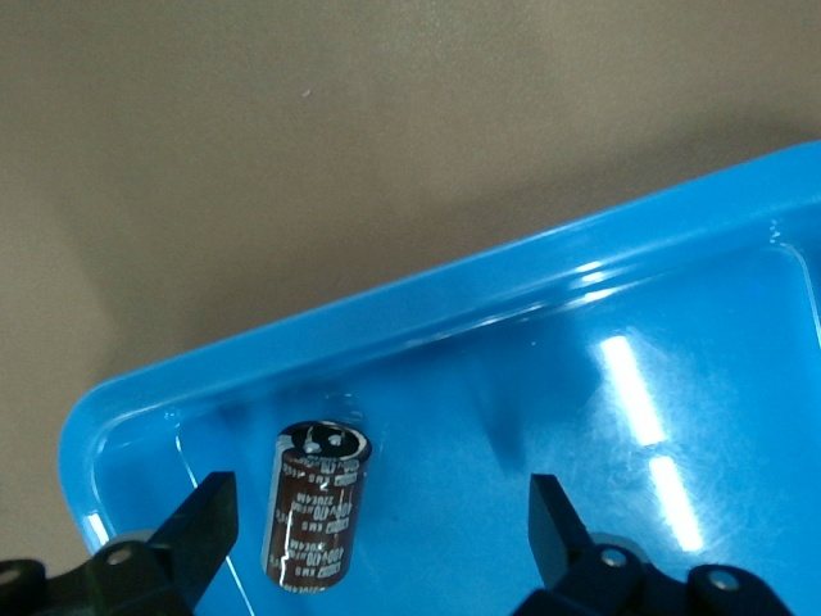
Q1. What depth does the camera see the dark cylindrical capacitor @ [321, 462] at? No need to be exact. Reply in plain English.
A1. I'd say 147 mm.

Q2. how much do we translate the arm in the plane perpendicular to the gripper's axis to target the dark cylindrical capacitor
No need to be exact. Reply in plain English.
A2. Just 17 mm to the left and 20 mm up.

